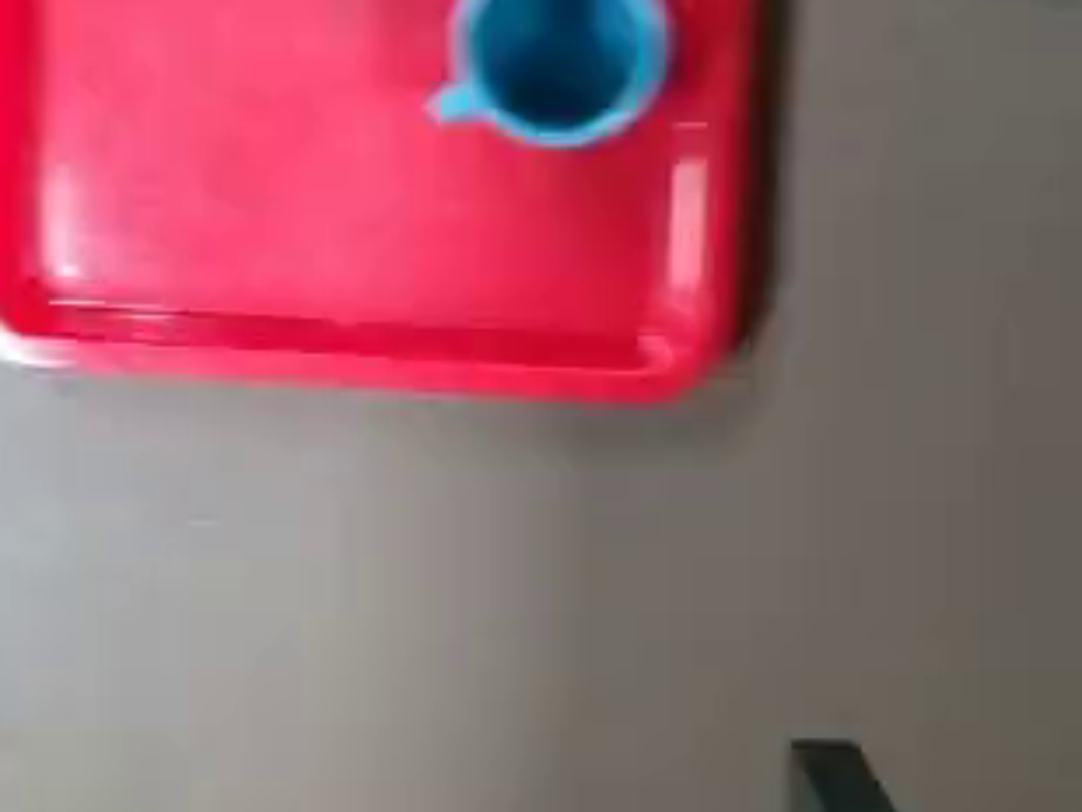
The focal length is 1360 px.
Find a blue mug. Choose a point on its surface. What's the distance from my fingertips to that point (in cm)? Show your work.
Where the fingertips would meet: pixel (399, 757), depth ~ 15.6 cm
Blue mug: pixel (558, 22), depth ~ 55.3 cm
Forward = object depth - fingertip depth = 55.3 - 15.6 = 39.7 cm
Right of the fingertips ~ 4.3 cm
Down from the fingertips ~ -16.1 cm
Distance = sqrt(forward**2 + right**2 + down**2) = sqrt(39.7**2 + 4.3**2 + (-16.1)**2) = 43.1 cm
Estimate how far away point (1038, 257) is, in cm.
56.6
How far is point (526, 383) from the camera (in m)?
0.57
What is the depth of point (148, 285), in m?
0.61
